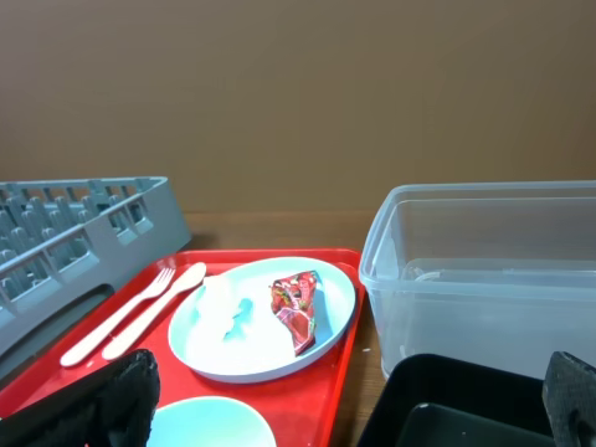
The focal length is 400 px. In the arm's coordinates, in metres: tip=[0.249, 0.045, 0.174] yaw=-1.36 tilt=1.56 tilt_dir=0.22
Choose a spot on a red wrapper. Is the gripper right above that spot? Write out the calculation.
Red wrapper: pixel (293, 289)
Spot straight below the gripper: below the picture
Gap right in the picture ≈ -0.086 m
Gap up in the picture ≈ 0.297 m
Picture right, in the arm's axes = (cos(yaw), sin(yaw)) = (cos(-1.36), sin(-1.36)) = (0.209, -0.978)
Picture up, in the arm's axes = (-sin(yaw), cos(yaw)) = (0.978, 0.209)
Move = gap right · picture right + gap up · picture up = -0.086 · (0.209, -0.978) + 0.297 · (0.978, 0.209) = (0.272, 0.146) m
New position = tip + move = (0.249, 0.045) + (0.272, 0.146) = (0.521, 0.191) m
Length of the move = √(0.272² + 0.146²) = 0.309 m
Lined up (within 0.02 m)? 0.309 ≥ 0.02, so no
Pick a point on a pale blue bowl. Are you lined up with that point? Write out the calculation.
Pale blue bowl: pixel (207, 421)
Spot straight below the gripper: below the picture
Gap right in the picture ≈ -0.115 m
Gap up in the picture ≈ 0.116 m
Picture right, in the arm's axes = (cos(yaw), sin(yaw)) = (cos(-1.36), sin(-1.36)) = (0.209, -0.978)
Picture up, in the arm's axes = (-sin(yaw), cos(yaw)) = (0.978, 0.209)
Move = gap right · picture right + gap up · picture up = -0.115 · (0.209, -0.978) + 0.116 · (0.978, 0.209) = (0.089, 0.137) m
New position = tip + move = (0.249, 0.045) + (0.089, 0.137) = (0.338, 0.182) m
Length of the move = √(0.089² + 0.137²) = 0.163 m
Lined up (within 0.02 m)? 0.163 ≥ 0.02, so no
